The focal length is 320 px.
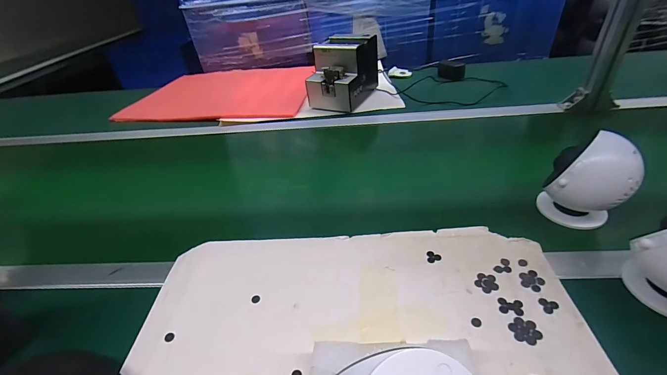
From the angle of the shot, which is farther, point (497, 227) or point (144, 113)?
point (497, 227)

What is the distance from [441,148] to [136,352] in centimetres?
105.0

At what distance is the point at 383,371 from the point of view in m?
0.195

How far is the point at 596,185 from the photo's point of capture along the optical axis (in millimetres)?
405

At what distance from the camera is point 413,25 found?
1.078 metres

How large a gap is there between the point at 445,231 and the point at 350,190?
85.0 centimetres

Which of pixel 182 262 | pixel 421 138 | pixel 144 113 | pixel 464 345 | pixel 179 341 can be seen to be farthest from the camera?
pixel 421 138

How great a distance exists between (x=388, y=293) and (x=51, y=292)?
438 millimetres

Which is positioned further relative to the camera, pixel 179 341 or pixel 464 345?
pixel 179 341

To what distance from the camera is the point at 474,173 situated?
1099 mm

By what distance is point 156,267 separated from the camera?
45.3 centimetres

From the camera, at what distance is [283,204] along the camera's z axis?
1.280 meters

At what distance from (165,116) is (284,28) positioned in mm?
493

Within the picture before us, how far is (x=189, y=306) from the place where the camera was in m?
0.403

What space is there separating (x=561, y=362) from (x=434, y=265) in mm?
154

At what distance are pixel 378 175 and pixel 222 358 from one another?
1003 millimetres

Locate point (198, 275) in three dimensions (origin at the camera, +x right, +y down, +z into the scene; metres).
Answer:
(-0.184, 0.119, 0.437)

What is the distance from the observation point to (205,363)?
345mm

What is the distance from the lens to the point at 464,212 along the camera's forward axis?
1.147 m

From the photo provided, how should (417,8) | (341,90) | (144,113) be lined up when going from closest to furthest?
(341,90) < (144,113) < (417,8)

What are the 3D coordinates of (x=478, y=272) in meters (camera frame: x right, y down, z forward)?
(0.181, 0.106, 0.401)

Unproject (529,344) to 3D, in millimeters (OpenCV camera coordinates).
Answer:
(201, 161, 331)
